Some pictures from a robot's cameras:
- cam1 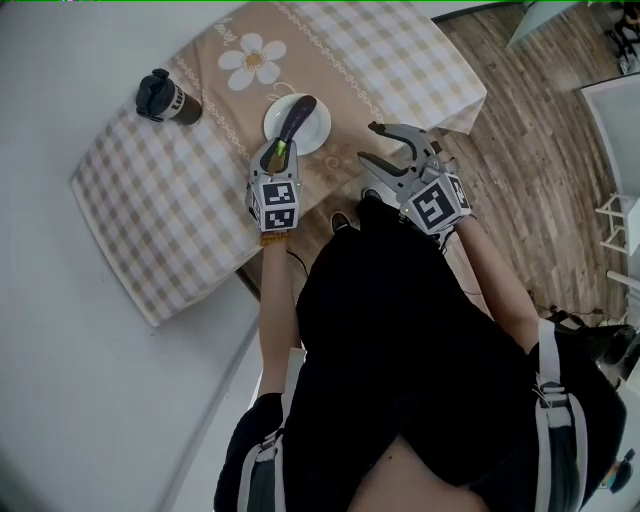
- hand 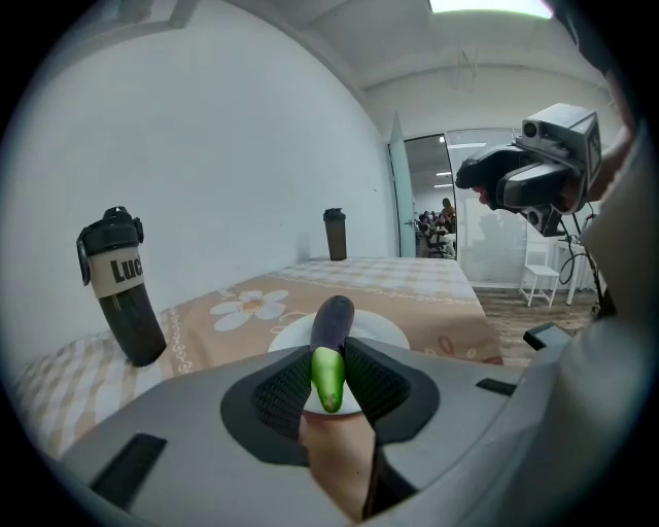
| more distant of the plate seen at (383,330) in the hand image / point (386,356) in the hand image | The plate seen at (383,330) in the hand image. |
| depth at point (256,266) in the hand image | 548 mm. |
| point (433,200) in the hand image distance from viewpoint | 2483 mm. |
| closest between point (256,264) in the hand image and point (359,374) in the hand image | Point (359,374) in the hand image. |
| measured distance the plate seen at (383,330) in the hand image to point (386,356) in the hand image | 122 mm. |
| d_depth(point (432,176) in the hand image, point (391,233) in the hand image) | 512 mm. |
